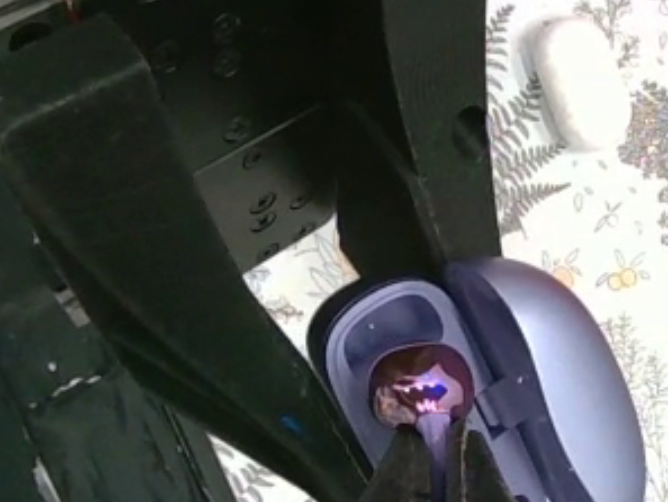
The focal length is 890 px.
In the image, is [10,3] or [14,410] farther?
[14,410]

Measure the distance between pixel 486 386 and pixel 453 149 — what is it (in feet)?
0.141

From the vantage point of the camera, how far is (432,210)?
0.156 m

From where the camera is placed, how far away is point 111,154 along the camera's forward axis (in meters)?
0.122

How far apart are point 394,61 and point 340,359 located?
0.165 ft

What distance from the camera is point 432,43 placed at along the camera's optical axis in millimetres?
143

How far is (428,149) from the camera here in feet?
0.500

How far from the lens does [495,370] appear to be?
0.510ft

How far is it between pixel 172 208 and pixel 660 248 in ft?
1.248

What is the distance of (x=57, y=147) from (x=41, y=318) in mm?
344

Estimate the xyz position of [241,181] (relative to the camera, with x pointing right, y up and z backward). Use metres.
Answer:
(-0.017, 0.013, -0.176)

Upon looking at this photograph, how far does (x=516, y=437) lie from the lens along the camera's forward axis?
0.531 ft

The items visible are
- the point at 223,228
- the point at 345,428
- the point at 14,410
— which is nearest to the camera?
the point at 345,428

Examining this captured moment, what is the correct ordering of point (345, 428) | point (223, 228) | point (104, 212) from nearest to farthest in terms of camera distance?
point (104, 212), point (345, 428), point (223, 228)

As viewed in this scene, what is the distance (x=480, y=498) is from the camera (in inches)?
4.10

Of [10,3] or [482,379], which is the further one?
[482,379]

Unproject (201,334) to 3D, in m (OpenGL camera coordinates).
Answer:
(-0.021, -0.014, -0.144)

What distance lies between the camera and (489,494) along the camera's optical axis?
0.106 meters

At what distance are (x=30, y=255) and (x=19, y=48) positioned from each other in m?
0.331

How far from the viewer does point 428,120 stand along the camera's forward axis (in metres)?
0.151

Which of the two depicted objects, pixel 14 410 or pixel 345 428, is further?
pixel 14 410

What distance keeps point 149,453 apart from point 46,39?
13.82 inches

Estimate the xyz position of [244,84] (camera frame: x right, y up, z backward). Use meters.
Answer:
(-0.014, 0.027, -0.153)
